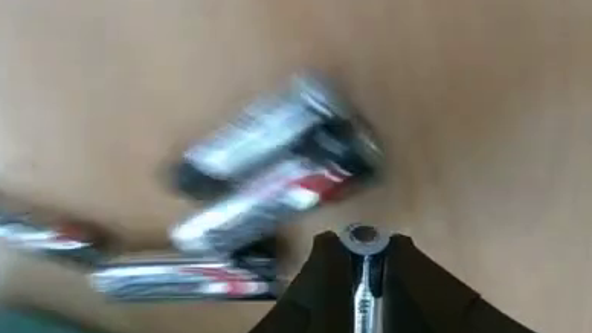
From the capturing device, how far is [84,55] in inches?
4.31

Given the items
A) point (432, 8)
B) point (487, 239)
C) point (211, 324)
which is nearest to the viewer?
point (432, 8)

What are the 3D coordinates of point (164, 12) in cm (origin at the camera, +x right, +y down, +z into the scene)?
(-2.6, -3.0, 10.0)

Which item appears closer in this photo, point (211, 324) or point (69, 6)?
point (69, 6)

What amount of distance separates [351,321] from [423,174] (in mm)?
46

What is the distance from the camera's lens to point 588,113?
89mm

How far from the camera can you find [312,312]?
0.070 m

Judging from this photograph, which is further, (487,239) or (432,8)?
(487,239)

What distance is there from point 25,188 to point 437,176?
107 mm

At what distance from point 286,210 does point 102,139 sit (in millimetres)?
49

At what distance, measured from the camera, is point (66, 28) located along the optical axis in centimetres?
10.7

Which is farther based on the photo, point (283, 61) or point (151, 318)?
point (151, 318)

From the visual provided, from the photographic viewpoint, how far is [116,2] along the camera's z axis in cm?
10.1

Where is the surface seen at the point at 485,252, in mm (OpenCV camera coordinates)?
(44, 20, 111)

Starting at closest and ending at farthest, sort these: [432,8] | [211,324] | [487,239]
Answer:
[432,8] < [487,239] < [211,324]

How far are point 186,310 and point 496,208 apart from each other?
9.1 cm

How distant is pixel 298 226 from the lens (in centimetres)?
11.9

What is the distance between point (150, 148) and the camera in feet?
0.388

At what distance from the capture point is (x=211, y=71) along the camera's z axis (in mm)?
104

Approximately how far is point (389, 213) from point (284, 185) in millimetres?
27

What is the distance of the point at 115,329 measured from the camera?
158mm

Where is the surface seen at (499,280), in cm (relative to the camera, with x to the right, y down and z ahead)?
(4.8, 2.7, 11.4)

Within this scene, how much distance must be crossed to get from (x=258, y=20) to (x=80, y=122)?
0.052 m
